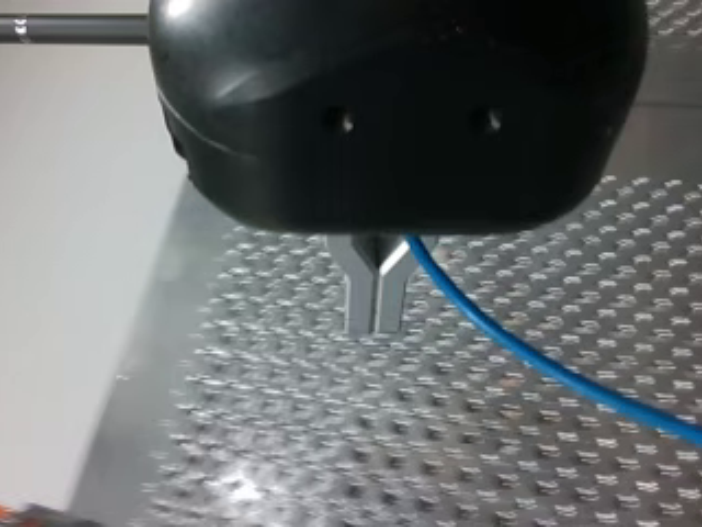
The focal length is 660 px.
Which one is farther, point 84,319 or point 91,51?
point 91,51

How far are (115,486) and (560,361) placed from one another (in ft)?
0.910

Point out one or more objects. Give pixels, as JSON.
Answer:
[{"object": "cable", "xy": [556, 372]}]

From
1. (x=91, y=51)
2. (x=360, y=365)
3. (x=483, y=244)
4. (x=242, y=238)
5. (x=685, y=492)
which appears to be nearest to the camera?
(x=685, y=492)

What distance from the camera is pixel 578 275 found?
0.423 metres

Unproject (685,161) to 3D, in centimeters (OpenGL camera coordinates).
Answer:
(22.1, 6.7, -45.3)

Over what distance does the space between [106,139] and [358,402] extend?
333 mm

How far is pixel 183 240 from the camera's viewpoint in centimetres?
48.4

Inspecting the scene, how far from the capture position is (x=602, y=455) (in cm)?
36.5

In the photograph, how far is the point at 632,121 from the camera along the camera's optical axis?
0.477 meters

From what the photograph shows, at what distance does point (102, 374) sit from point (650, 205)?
37.8 centimetres

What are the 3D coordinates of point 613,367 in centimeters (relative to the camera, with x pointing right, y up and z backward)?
(15.1, -6.0, -38.9)

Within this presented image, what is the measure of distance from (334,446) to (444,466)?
0.064m

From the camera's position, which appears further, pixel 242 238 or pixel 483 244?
pixel 242 238

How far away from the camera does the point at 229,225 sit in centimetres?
48.5

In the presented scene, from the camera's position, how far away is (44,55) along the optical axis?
65.5 centimetres

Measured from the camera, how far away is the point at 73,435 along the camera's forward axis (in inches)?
16.69

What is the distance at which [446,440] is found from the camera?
38.2cm
